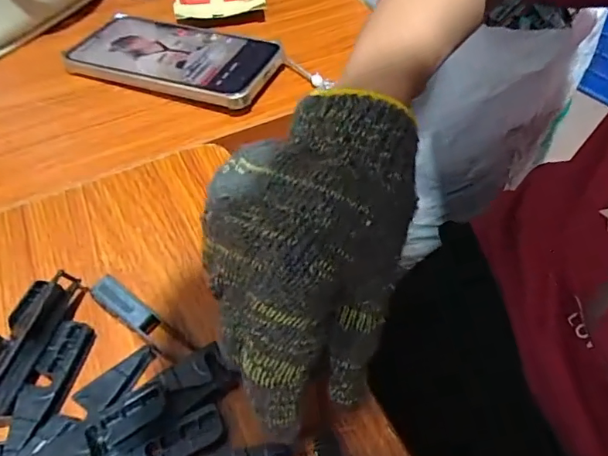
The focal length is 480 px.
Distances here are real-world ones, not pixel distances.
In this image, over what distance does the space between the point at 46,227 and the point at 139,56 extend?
16.0cm

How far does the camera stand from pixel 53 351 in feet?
0.80

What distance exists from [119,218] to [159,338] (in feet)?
0.29

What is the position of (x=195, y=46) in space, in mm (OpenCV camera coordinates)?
(-89, -149, 393)

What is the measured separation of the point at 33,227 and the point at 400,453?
24.2 cm

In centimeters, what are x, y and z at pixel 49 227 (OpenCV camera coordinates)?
(-15.1, -0.2, 30.3)

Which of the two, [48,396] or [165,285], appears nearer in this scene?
[48,396]

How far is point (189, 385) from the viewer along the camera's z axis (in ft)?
0.75

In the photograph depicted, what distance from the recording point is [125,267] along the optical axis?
0.28 meters

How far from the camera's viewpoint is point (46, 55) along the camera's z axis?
413mm

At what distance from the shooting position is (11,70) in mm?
405

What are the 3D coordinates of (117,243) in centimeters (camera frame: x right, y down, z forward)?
(-10.8, 0.8, 29.5)

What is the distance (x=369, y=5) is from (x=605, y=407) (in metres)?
0.40

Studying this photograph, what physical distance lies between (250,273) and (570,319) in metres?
0.21

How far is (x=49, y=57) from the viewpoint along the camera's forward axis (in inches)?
16.14

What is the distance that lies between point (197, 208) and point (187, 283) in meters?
0.05

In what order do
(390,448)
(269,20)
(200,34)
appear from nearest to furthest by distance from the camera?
(390,448) → (200,34) → (269,20)

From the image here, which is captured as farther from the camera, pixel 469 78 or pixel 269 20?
pixel 269 20

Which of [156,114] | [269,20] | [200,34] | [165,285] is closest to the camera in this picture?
[165,285]

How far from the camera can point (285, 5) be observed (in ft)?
1.53

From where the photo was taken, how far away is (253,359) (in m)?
0.18

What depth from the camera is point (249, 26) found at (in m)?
0.44

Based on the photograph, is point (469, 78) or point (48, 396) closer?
point (48, 396)
